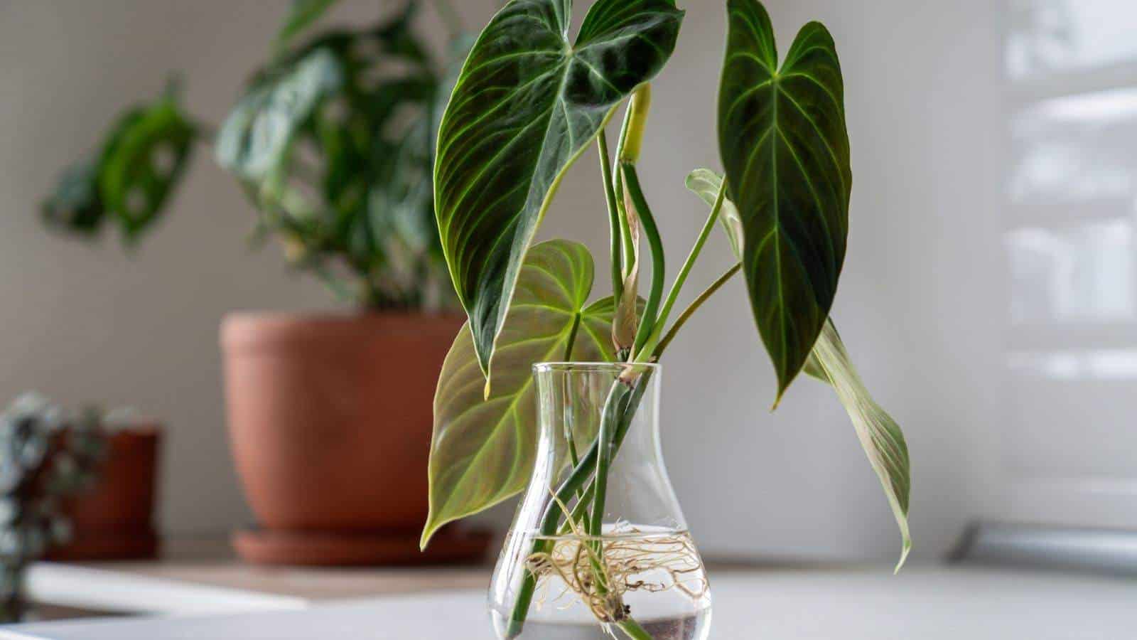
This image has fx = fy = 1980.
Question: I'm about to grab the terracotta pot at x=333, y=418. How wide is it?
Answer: 6.8 inches

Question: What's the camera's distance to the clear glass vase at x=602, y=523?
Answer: 30.3 inches

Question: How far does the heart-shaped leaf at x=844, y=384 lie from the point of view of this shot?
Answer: 30.3 inches

